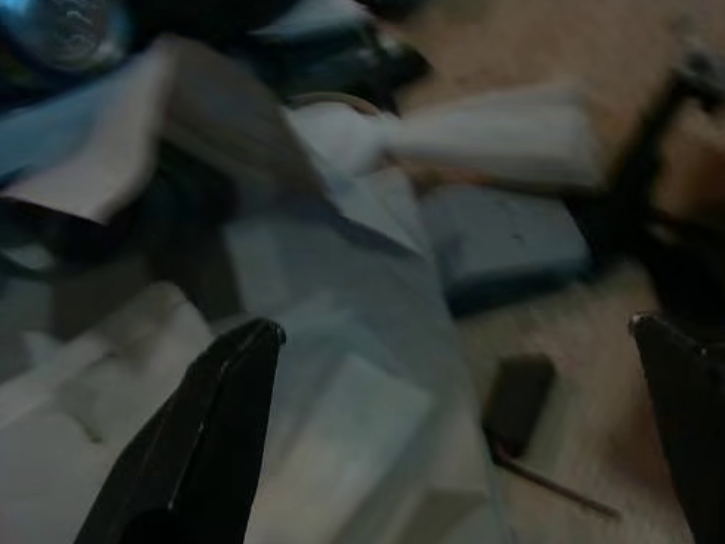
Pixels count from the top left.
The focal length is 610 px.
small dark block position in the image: (x=516, y=402)
